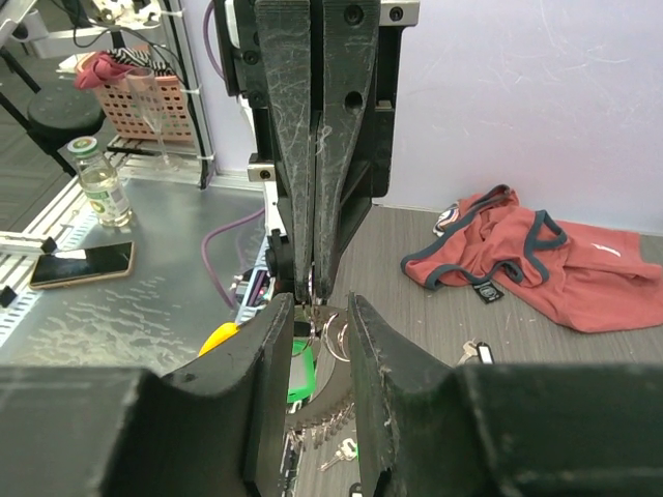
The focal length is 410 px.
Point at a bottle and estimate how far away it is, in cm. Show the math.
Location: (97, 176)
Endpoints: (81, 136), (118, 225)
Size in pixels = √((118 - 81)² + (225 - 136)²) = 96 px
Actual size ≈ 17.1 cm
Depth = focal length × actual size / size in pixels = 410 × 17.1 / 96 = 73.0 cm
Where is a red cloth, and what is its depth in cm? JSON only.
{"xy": [581, 273], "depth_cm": 69.3}
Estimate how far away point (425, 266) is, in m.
0.691
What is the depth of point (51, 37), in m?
0.632
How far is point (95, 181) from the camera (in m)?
0.718
